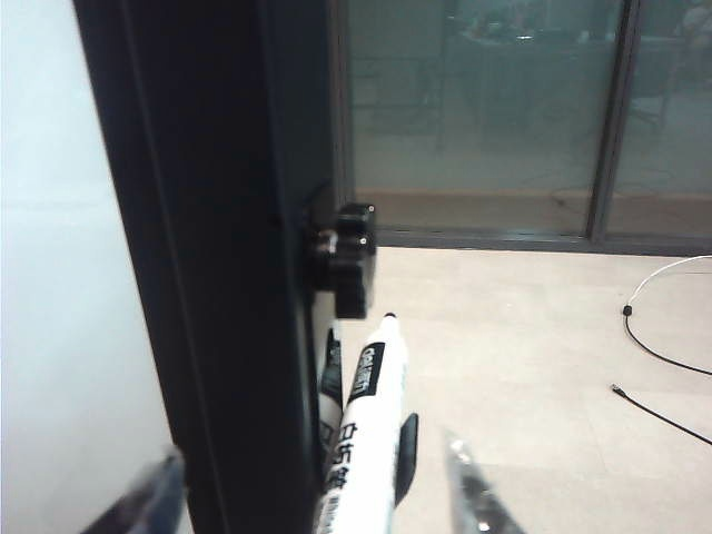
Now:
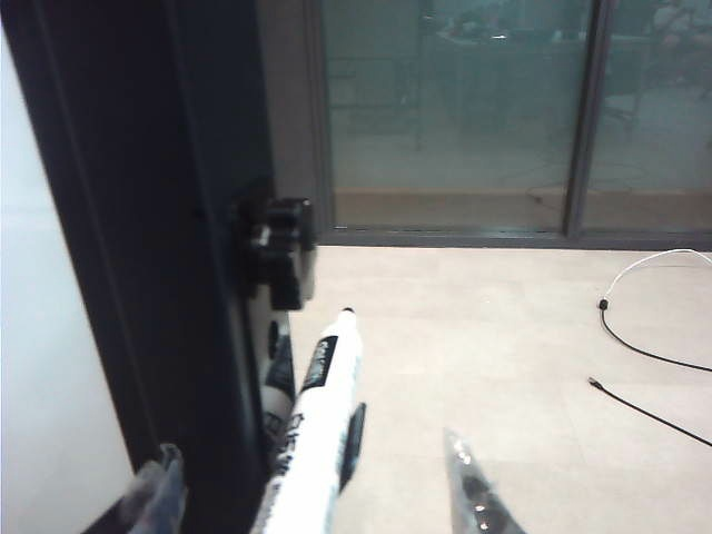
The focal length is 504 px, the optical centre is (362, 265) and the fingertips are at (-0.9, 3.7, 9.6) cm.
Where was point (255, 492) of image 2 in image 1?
[308, 502]
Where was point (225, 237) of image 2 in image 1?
[296, 245]
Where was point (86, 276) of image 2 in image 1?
[143, 268]
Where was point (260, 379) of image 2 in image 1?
[318, 388]
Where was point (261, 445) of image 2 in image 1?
[318, 455]
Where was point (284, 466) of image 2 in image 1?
[341, 479]
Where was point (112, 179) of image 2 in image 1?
[187, 182]
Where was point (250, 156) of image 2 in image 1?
[314, 160]
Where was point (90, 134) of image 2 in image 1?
[166, 135]
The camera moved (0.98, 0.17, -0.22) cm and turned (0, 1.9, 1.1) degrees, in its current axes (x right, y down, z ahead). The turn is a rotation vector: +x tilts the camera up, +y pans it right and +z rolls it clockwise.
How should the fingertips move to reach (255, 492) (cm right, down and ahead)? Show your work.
Match in image 1: (308, 502)
Lens distortion: small
Without the rotation = (308, 502) rotated by (0, -1.9, -1.1) degrees = (296, 504)
Parallax in x = 296 − 255 = 41 px
Pixels from centre = 296 − 362 = -66 px
Depth = (focal length × move right − pixels from centre × move ahead) / parallax = (504 × 0.98 − (-66) × (-0.22)) / 41 = (493.92 − 14.52) / 41 = 479.4 / 41 = 11.7 cm
Right of the camera = (x − centre x) × depth / focal length = (255 − 362) × 11.7 / 504 = -2.5 cm
Down from the camera = (y − centre y) × depth / focal length = (492 − 265) × 11.7 / 504 = 5.3 cm
From the fingertips = (right, down, depth) − fingertips = (-2.5, 5.3, 11.7) − (-0.9, 3.7, 9.6) = (-1.6, 1.6, 2.1) cm
Between the fingers? no
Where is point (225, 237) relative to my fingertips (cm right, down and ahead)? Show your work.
Match in image 1: (296, 245)
Lens distortion: small
Without the rotation = (296, 245) rotated by (0, -1.9, -1.1) degrees = (279, 246)
Parallax in x = 279 − 225 = 54 px
Pixels from centre = 279 − 362 = -83 px
Depth = (focal length × move right − pixels from centre × move ahead) / parallax = (504 × 0.98 − (-83) × (-0.22)) / 54 = (493.92 − 18.26) / 54 = 475.66 / 54 = 8.8 cm
Right of the camera = (x − centre x) × depth / focal length = (225 − 362) × 8.8 / 504 = -2.4 cm
Down from the camera = (y − centre y) × depth / focal length = (237 − 265) × 8.8 / 504 = -0.5 cm
From the fingertips = (right, down, depth) − fingertips = (-2.4, -0.5, 8.8) − (-0.9, 3.7, 9.6) = (-1.5, -4.2, -0.8) cm
Between the fingers? no
